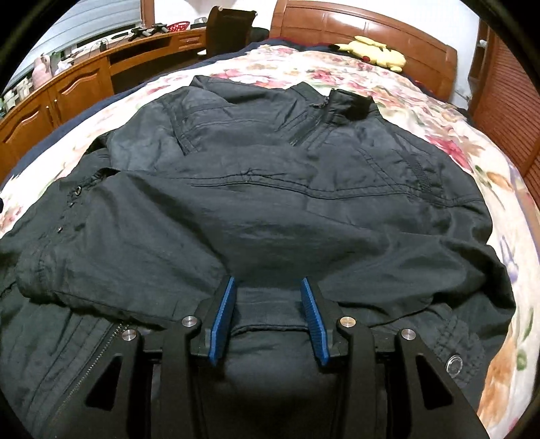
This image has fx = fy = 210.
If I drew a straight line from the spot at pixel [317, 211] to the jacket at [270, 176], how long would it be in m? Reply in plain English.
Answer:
Around 0.050 m.
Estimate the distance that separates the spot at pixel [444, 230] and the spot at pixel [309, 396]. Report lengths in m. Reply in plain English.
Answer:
~0.192 m
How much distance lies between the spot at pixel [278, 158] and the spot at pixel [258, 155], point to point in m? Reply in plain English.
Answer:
It's about 0.020 m.
